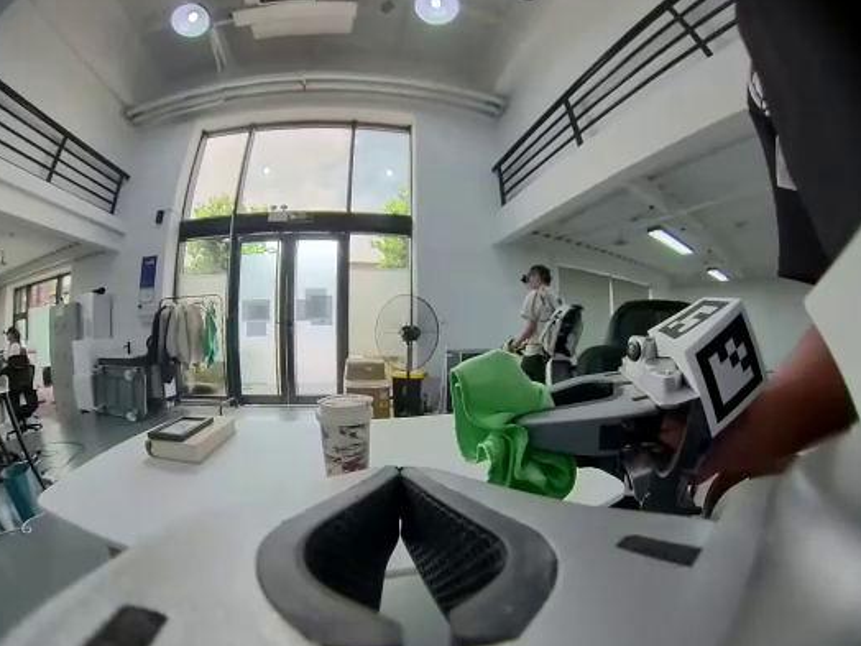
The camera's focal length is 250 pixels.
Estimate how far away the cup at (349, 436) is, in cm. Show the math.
Real size: about 7.1 cm
Edge pixels: (321, 436), (368, 436)
Size in pixels = 368 - 321 = 47 px
Distance = focal length * real size / size in pixels = 250 * 7.1 / 47 = 37.8 cm
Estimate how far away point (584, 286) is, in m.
3.782
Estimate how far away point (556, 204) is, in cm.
214.6
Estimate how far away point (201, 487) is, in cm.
36.7
